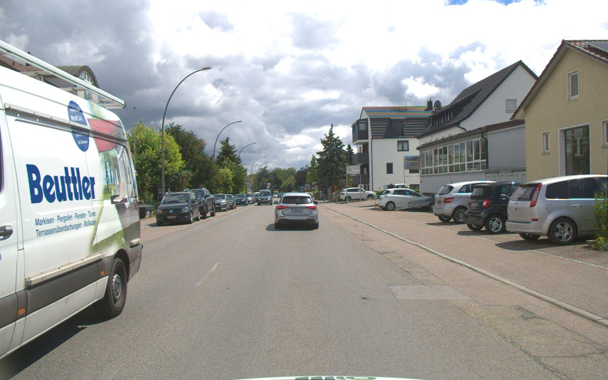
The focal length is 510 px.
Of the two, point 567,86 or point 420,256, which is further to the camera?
point 567,86

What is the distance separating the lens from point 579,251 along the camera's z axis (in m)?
10.6

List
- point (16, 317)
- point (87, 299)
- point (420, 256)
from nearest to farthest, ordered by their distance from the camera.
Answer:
point (16, 317), point (87, 299), point (420, 256)

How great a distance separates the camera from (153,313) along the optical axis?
637cm

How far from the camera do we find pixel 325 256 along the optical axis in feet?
39.6

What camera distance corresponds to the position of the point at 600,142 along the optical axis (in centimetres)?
1800

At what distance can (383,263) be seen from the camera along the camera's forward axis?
10.6m

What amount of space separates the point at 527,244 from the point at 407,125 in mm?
57246

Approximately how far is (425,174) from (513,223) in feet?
92.7

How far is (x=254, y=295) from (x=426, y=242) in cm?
854

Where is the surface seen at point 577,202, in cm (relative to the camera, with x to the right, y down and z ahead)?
(636, 35, 1213)

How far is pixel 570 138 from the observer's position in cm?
2053

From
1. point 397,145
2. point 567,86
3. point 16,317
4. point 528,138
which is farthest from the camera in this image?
point 397,145

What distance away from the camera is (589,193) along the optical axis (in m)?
12.2

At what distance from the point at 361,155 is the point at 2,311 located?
221 ft

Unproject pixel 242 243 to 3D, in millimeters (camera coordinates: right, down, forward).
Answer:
(-1933, 1564, 14751)

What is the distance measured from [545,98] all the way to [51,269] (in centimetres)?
2138

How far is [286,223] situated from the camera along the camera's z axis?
782 inches

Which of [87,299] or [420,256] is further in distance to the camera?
[420,256]

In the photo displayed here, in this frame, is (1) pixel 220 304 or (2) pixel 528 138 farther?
(2) pixel 528 138

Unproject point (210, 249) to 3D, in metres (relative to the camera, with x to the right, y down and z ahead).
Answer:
(-2.61, 1.58, 13.48)

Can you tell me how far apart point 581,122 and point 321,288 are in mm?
15347

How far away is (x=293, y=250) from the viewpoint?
13.0 m
